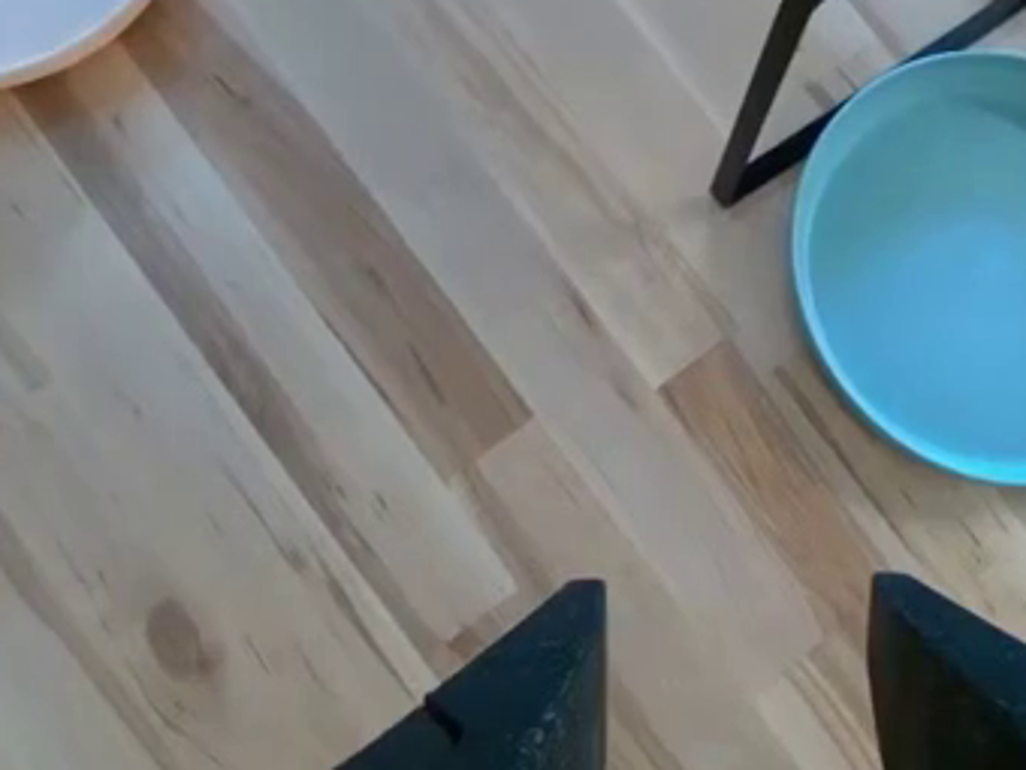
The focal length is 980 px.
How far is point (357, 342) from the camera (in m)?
0.38
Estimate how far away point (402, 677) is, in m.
0.36
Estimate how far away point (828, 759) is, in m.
0.38
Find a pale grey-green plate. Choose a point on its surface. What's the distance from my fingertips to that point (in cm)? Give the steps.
Where the fingertips would meet: pixel (747, 619), depth ≈ 10.9 cm
Pale grey-green plate: pixel (1003, 264), depth ≈ 42.1 cm
Ahead = object depth - fingertip depth = 42.1 - 10.9 = 31.2 cm
Right of the fingertips ≈ 14.0 cm
Down from the fingertips ≈ -9.9 cm
Distance = sqrt(ahead^2 + right^2 + down^2) = sqrt(31.2^2 + 14.0^2 + (-9.9)^2) = 35.6 cm
